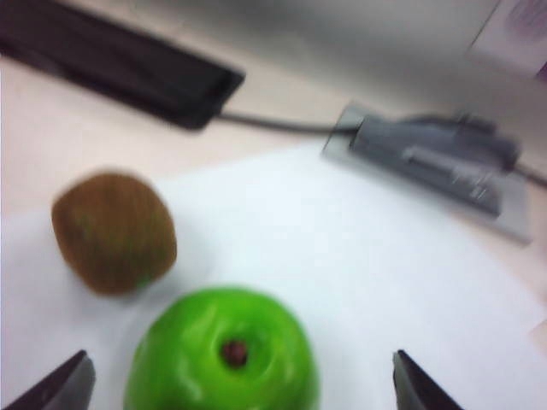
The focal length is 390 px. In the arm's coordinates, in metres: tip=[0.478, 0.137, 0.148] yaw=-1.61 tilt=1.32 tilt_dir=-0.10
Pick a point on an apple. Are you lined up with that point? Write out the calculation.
Apple: at (223, 354)
Spot straight below the gripper: (222, 406)
Error right in the image ≈ -0.002 m
Error up in the image ≈ 0.016 m
Image right, in the arm's axes = (cos(yaw), sin(yaw)) = (cos(-1.61), sin(-1.61)) = (-0.039, -0.999)
Image up, in the arm's axes = (-sin(yaw), cos(yaw)) = (0.999, -0.039)
Move = error right * image right + error up * image up = -0.002 * (-0.039, -0.999) + 0.016 * (0.999, -0.039) = (0.016, 0.001) m
New position = tip + move = (0.478, 0.137) + (0.016, 0.001) = (0.494, 0.138) m
Distance to move = sqrt(0.016^2 + 0.001^2) = 0.016 m
Lined up (within 0.02 m)? 0.016 < 0.02, so yes
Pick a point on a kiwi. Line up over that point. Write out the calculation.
Kiwi: at (113, 230)
Spot straight below the gripper: (222, 406)
Error right in the image ≈ -0.059 m
Error up in the image ≈ 0.080 m
Image right, in the arm's axes = (cos(yaw), sin(yaw)) = (cos(-1.61), sin(-1.61)) = (-0.039, -0.999)
Image up, in the arm's axes = (-sin(yaw), cos(yaw)) = (0.999, -0.039)
Move = error right * image right + error up * image up = -0.059 * (-0.039, -0.999) + 0.080 * (0.999, -0.039) = (0.082, 0.056) m
New position = tip + move = (0.478, 0.137) + (0.082, 0.056) = (0.560, 0.193) m
Distance to move = sqrt(0.082^2 + 0.056^2) = 0.099 m
Lined up before moving (within 0.02 m)? 0.099 >= 0.02, so no
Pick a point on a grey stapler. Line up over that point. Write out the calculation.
Grey stapler: at (444, 161)
Spot straight below the gripper: (222, 406)
Error right in the image ≈ 0.163 m
Error up in the image ≈ 0.211 m
Image right, in the arm's axes = (cos(yaw), sin(yaw)) = (cos(-1.61), sin(-1.61)) = (-0.039, -0.999)
Image up, in the arm's axes = (-sin(yaw), cos(yaw)) = (0.999, -0.039)
Move = error right * image right + error up * image up = 0.163 * (-0.039, -0.999) + 0.211 * (0.999, -0.039) = (0.204, -0.171) m
New position = tip + move = (0.478, 0.137) + (0.204, -0.171) = (0.682, -0.034) m
Distance to move = sqrt(0.204^2 + (-0.171)^2) = 0.266 m
Lined up before moving (within 0.02 m)? 0.266 >= 0.02, so no
